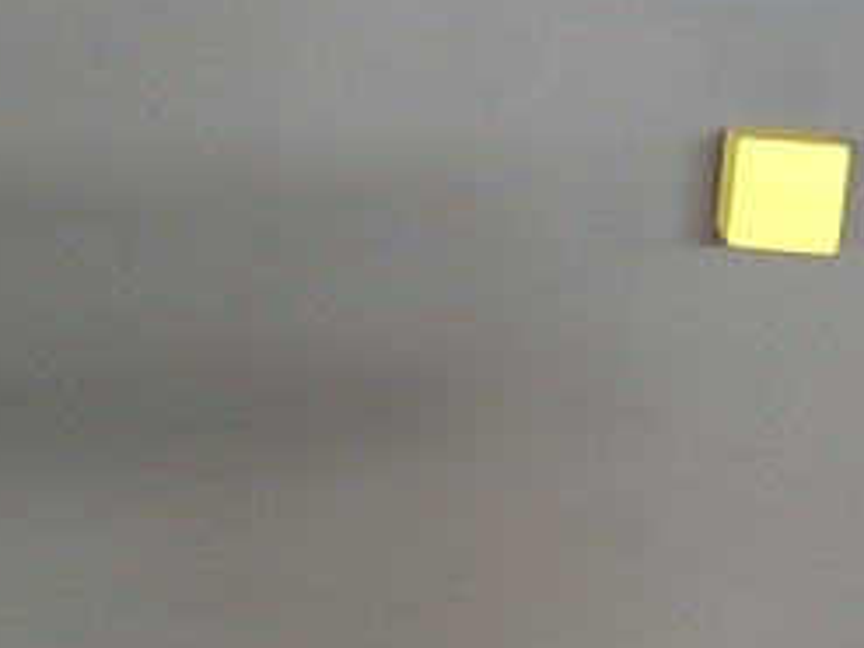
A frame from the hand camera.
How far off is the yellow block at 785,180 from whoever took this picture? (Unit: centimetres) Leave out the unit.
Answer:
60.1
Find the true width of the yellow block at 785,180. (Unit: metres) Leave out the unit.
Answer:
0.054
